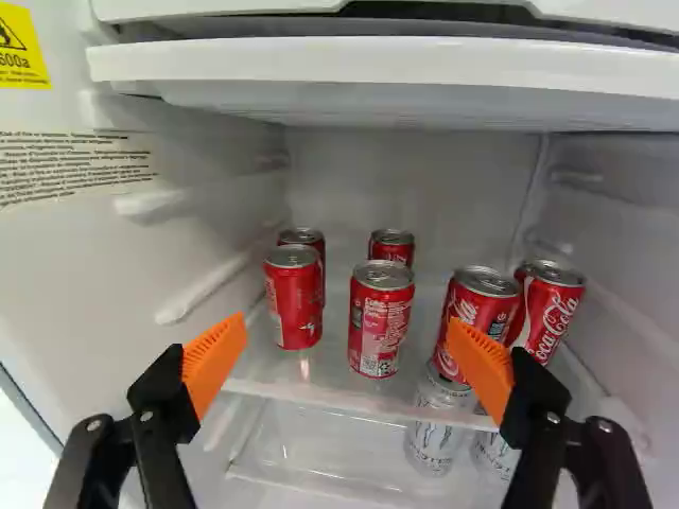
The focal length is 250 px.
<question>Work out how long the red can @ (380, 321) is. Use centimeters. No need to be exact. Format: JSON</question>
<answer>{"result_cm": 11}</answer>
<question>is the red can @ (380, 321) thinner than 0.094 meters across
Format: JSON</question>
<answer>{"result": true}</answer>
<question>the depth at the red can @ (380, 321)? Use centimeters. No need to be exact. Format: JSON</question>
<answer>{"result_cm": 21}</answer>
